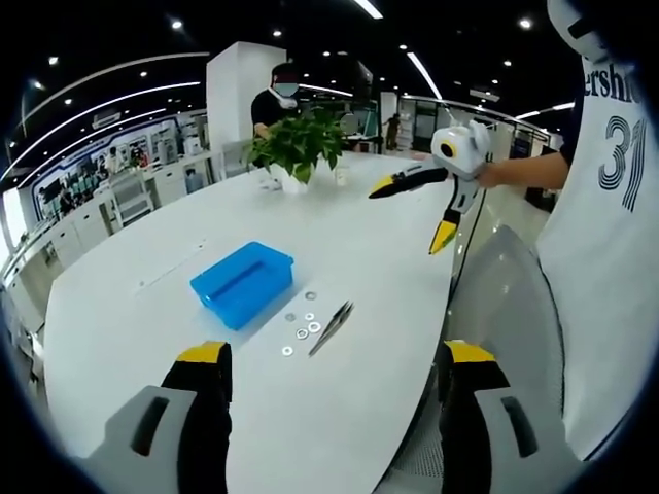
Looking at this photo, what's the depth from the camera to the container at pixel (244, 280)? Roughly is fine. 41 centimetres
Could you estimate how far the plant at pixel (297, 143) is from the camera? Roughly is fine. 65 centimetres
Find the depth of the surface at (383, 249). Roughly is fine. 51 centimetres
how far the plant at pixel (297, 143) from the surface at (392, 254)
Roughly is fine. 47 centimetres
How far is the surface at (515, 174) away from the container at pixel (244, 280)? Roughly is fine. 54 centimetres
